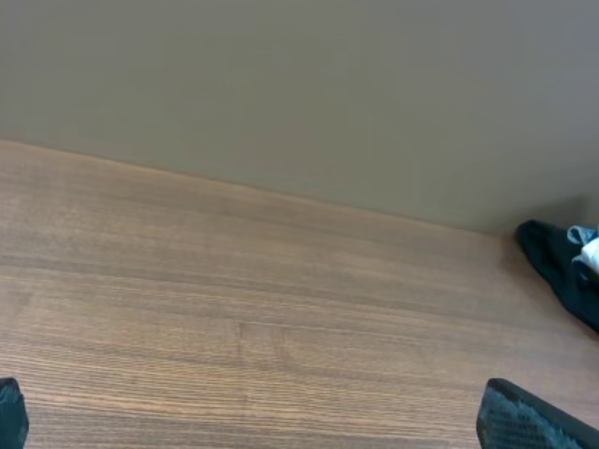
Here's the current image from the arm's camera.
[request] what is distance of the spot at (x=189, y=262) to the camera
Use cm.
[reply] 43.6 cm
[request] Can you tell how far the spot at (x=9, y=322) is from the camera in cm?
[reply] 30.6 cm
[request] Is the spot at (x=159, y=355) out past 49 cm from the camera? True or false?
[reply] False
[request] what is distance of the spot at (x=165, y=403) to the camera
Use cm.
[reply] 29.1 cm
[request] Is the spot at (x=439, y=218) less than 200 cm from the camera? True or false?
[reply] True
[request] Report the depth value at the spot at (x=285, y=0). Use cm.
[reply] 50.9 cm
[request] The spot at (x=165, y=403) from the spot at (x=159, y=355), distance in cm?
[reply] 4.2 cm
